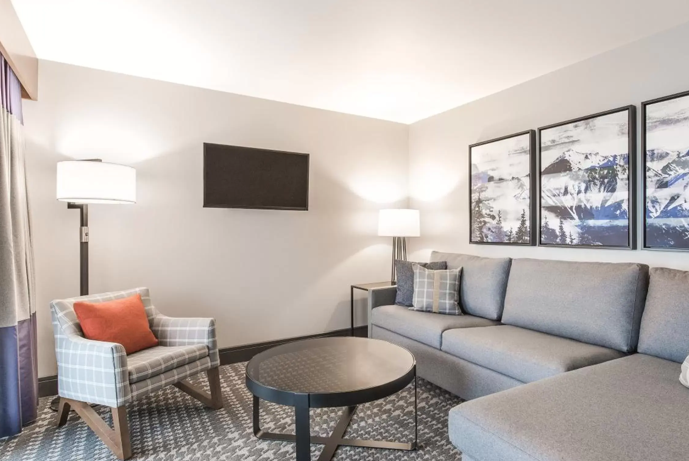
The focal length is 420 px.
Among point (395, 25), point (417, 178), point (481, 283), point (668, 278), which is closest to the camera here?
point (668, 278)

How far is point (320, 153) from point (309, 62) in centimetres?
123

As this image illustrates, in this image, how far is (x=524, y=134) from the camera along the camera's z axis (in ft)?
10.8

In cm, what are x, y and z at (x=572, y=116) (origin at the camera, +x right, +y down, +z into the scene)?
(170, -85, 294)

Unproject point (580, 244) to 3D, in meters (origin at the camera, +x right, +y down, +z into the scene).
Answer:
(1.72, 0.10, 2.86)

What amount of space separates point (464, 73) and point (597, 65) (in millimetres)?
938

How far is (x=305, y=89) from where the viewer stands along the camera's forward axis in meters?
3.67

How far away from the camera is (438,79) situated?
3.32 meters

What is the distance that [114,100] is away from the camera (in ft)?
11.2

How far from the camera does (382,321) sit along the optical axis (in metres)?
3.50

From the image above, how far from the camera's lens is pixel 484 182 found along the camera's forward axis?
12.1ft

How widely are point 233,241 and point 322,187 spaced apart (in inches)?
39.7

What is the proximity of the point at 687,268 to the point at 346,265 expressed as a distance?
289cm

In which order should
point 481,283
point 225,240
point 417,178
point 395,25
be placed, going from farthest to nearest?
point 417,178, point 225,240, point 481,283, point 395,25

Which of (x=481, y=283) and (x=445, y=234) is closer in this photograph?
(x=481, y=283)

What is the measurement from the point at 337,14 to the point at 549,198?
2042mm

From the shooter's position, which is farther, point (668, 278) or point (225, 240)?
point (225, 240)

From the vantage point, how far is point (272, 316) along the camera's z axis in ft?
13.1

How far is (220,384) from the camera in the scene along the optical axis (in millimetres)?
3151

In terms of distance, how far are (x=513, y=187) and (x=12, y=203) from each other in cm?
348

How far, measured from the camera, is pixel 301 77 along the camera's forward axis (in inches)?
133

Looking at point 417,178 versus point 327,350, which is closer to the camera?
point 327,350

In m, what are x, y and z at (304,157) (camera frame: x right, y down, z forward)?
(-0.37, -0.71, 4.10)
